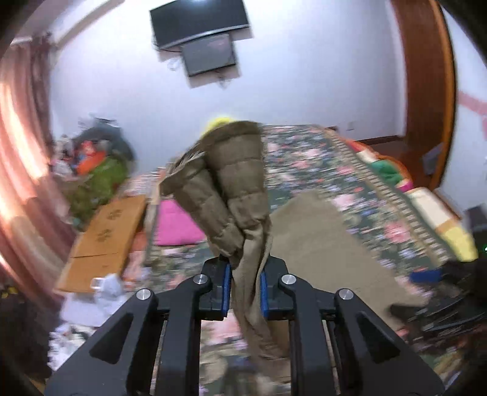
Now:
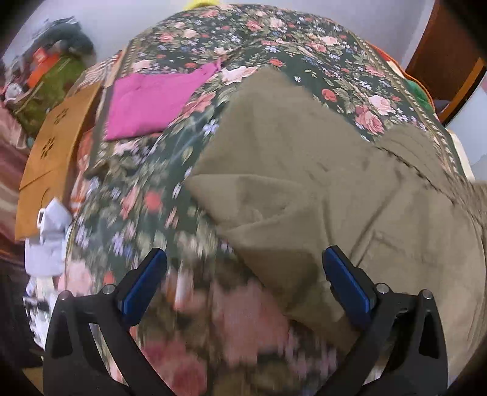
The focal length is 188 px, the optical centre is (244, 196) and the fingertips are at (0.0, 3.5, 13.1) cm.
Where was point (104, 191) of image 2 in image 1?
[157, 276]
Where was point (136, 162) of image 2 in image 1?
[179, 261]
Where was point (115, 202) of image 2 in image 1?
[165, 282]
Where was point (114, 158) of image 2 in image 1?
[164, 257]
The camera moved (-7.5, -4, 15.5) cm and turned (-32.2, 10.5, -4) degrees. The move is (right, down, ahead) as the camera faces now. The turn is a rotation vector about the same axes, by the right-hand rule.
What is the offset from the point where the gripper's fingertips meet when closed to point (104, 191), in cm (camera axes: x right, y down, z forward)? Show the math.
Match in image 1: (157, 276)
Lens distortion: too large to triangulate
Estimated depth ≈ 21.1 cm
Right of the camera ≈ -19.8 cm
Down from the camera ≈ -0.7 cm
From the fingertips = (right, down, depth) − fingertips = (-19.8, -0.7, 21.1) − (0.0, 3.5, 13.1) = (-19.8, -4.2, 8.0) cm
Between the fingers? no
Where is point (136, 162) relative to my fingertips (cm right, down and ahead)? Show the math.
Match in image 1: (179, 261)
Lens distortion: too large to triangulate
Estimated depth ≈ 25.3 cm
Right of the camera ≈ -16.8 cm
Down from the camera ≈ -5.3 cm
From the fingertips = (right, down, depth) − fingertips = (-16.8, -5.3, 25.3) − (0.0, 3.5, 13.1) = (-16.8, -8.8, 12.2) cm
Between the fingers? no
